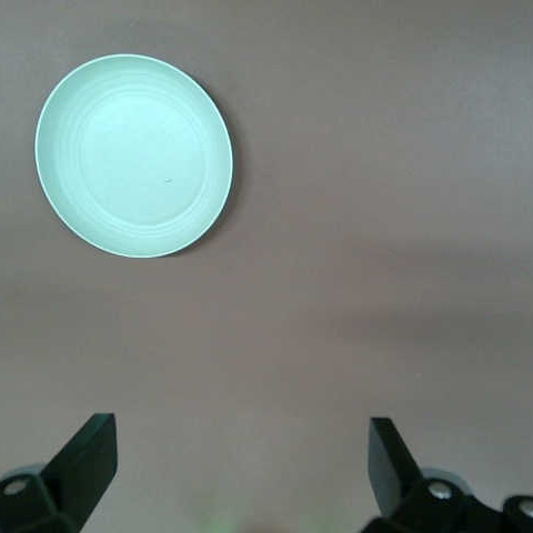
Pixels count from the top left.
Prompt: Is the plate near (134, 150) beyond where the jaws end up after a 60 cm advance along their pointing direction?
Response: no

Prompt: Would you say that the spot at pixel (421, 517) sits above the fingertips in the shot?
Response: no

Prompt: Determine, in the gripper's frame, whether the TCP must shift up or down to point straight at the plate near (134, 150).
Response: up

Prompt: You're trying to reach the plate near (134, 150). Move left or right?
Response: left

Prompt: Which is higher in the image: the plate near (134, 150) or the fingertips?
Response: the plate near (134, 150)

